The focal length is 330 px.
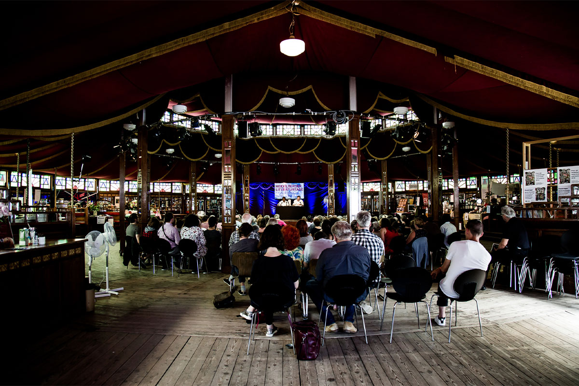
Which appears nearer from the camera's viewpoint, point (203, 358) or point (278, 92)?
point (203, 358)

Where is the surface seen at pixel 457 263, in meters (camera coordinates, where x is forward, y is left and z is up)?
(3.50, -1.79, -0.75)

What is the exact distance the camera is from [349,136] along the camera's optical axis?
8.00m

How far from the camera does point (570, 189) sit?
6.21 metres

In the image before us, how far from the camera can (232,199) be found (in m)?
7.54

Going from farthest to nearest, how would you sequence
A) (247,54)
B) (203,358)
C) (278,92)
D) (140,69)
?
(278,92)
(247,54)
(140,69)
(203,358)

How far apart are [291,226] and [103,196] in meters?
16.6

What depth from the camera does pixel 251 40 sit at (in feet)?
20.4

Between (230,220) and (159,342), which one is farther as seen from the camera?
(230,220)

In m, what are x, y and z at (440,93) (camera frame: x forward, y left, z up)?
(6.23, -2.86, 1.89)

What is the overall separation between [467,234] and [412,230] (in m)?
2.26

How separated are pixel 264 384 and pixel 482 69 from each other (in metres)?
4.84

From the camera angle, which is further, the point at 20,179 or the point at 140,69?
the point at 20,179

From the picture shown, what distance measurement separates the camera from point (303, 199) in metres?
18.3

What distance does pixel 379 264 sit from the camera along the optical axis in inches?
170

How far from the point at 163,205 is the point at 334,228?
1775cm

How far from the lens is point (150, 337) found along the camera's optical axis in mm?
3584

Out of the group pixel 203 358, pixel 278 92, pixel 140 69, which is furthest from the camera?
pixel 278 92

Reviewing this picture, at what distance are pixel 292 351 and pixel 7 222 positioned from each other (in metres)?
3.54

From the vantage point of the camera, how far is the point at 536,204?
6734mm

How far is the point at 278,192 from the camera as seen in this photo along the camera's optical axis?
1817 cm

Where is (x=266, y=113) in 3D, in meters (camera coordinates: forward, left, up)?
(8.21, 0.57, 1.99)

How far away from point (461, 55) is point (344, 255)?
11.6 feet
